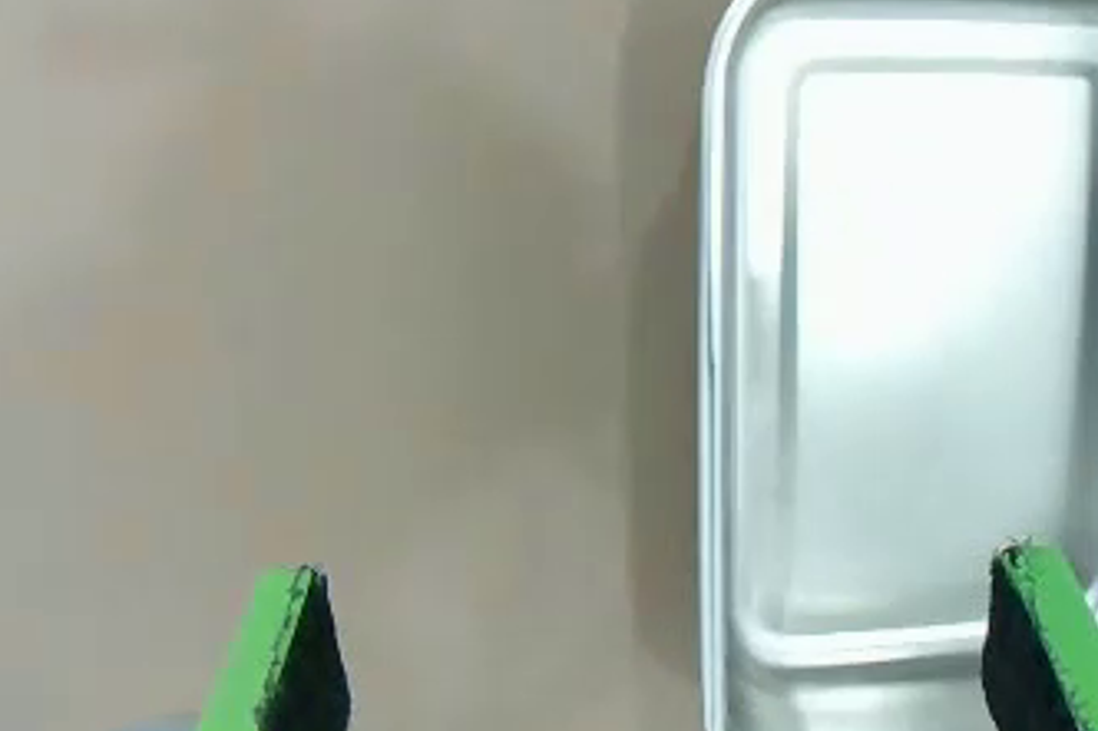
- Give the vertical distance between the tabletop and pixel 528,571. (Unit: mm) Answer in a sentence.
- It's 0 millimeters up.
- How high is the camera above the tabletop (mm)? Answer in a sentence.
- It's 263 millimeters up.
